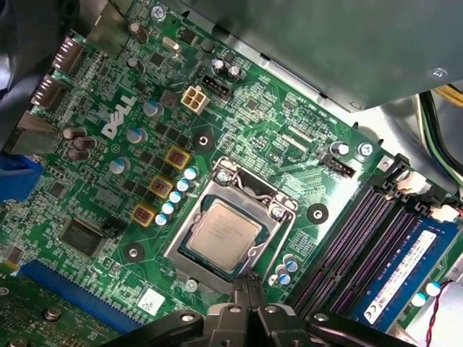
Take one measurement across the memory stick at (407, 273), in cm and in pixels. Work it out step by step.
True size ~ 2.3 cm
Endpoints: (386, 258), (421, 284)
Size in pixels = sqrt((421 - 386)**2 + (284 - 258)**2) = 44 px
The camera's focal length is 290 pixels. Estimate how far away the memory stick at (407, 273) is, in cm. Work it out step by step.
Distance = focal length * true size / size in pixels = 290 * 2.3 / 44 = 15.2 cm
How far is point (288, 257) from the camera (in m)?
0.162
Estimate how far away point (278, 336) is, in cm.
8.7
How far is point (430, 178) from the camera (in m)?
0.163
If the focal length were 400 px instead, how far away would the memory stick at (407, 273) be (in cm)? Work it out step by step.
Distance = focal length * true size / size in pixels = 400 * 2.3 / 44 = 20.9 cm
